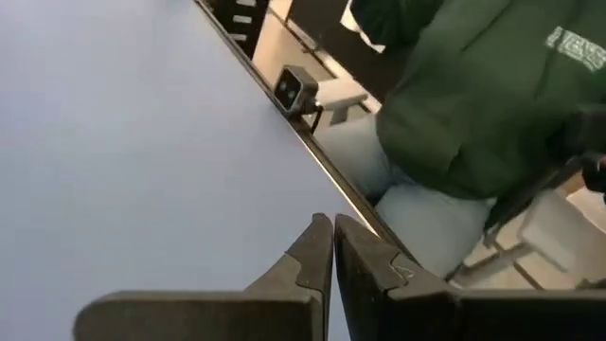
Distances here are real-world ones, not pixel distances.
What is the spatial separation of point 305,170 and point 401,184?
1.631 ft

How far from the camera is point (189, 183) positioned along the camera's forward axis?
10.23 inches

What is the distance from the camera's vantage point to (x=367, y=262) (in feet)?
0.23

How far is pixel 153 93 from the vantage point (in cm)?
31.9

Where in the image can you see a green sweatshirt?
[473,104]

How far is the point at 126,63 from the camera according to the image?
0.33 metres

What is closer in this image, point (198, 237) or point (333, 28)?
point (198, 237)

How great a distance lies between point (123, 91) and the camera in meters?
0.30

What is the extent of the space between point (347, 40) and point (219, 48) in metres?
2.51

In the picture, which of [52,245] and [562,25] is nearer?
[52,245]

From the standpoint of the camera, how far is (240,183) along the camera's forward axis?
284 millimetres

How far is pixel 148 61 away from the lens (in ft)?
1.16

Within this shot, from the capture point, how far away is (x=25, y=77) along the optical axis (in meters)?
0.27

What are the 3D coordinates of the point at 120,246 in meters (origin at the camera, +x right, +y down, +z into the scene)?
(-0.123, 0.049, 0.203)

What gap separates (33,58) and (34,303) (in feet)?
0.79

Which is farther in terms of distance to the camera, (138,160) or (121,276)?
(138,160)

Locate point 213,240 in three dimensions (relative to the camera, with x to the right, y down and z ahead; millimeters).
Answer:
(-70, 51, 233)

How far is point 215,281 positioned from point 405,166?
598 millimetres
